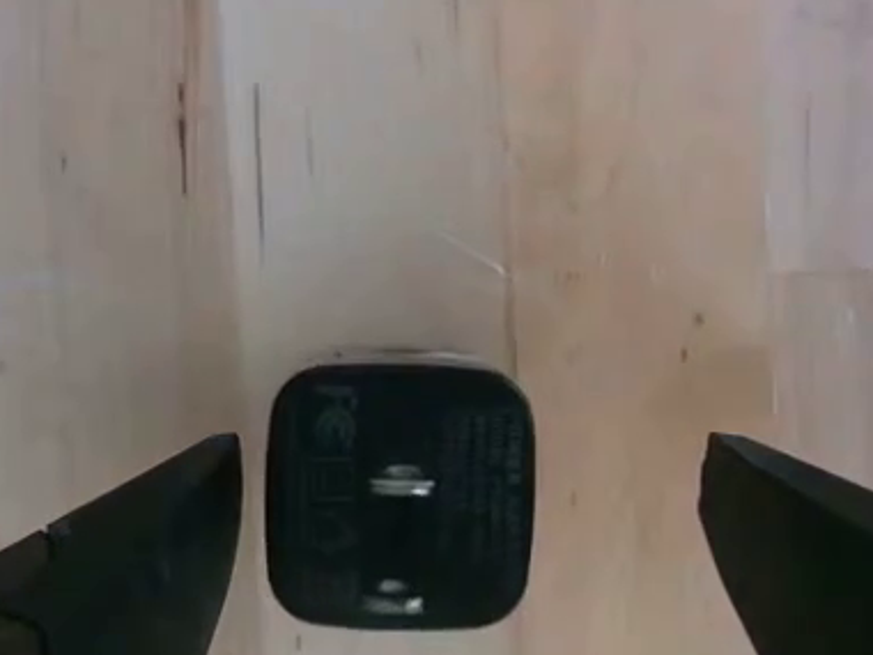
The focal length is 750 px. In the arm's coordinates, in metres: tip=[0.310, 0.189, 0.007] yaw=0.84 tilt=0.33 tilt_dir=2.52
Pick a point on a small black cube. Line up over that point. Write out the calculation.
Small black cube: at (400, 495)
Going straight down, the gripper lands at: (488, 472)
Gap right in the image ≈ -0.011 m
Gap up in the image ≈ 0.002 m
Image right, in the arm's axes = (cos(yaw), sin(yaw)) = (cos(0.84), sin(0.84)) = (0.667, 0.745)
Image up, in the arm's axes = (-sin(yaw), cos(yaw)) = (-0.745, 0.667)
Move = gap right × image right + gap up × image up = -0.011 × (0.667, 0.745) + 0.002 × (-0.745, 0.667) = (-0.009, -0.007) m
Goal = tip + move = (0.310, 0.189) + (-0.009, -0.007) = (0.301, 0.182) m
Distance to move = √((-0.009)² + (-0.007)²) = 0.011 m
Already lined up (within 0.02 m)? 0.011 < 0.02, so yes
